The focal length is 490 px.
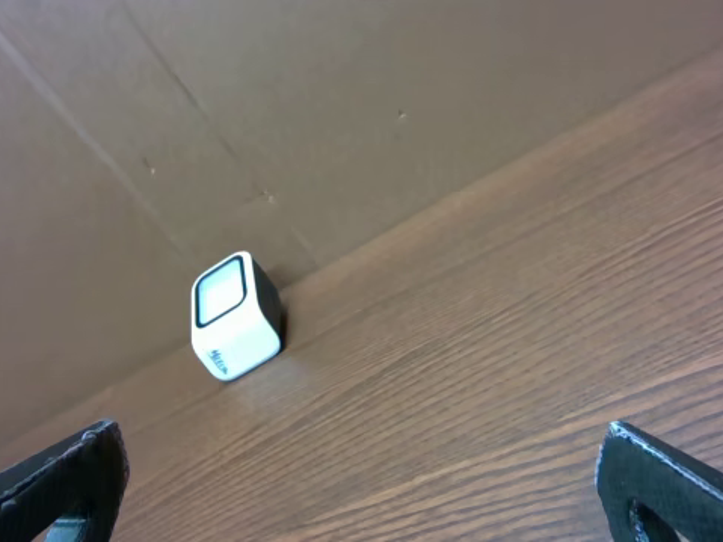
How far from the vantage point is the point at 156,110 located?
569 mm

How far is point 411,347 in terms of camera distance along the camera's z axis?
413 mm

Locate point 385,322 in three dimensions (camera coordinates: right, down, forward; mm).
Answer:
(23, 49, 468)

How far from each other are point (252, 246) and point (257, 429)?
276 millimetres

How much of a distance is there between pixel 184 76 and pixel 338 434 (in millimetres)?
427

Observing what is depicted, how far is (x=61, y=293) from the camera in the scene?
69.8 cm

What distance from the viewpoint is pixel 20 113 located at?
57.6 cm

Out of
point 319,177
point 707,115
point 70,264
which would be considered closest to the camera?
point 707,115

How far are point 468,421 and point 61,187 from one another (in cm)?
58.1

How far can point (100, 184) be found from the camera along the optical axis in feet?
2.021

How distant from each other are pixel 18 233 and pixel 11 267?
0.202 feet

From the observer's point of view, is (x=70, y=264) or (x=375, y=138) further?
(x=70, y=264)

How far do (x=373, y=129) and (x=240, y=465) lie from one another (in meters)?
0.386

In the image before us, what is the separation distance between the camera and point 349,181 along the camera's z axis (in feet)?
1.987

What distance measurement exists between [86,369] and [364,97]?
1.966ft

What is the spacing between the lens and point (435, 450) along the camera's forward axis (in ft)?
1.033

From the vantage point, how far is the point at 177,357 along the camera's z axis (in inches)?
27.79

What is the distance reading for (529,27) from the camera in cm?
51.8

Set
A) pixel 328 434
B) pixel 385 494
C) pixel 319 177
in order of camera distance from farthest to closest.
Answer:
pixel 319 177 → pixel 328 434 → pixel 385 494

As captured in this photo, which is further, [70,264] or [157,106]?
[70,264]

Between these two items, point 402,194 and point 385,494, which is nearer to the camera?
point 385,494

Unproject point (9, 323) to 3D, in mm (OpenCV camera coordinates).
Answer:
(-529, 80, 728)

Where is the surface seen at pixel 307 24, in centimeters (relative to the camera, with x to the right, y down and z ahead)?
(-5.9, -26.5, 52.2)
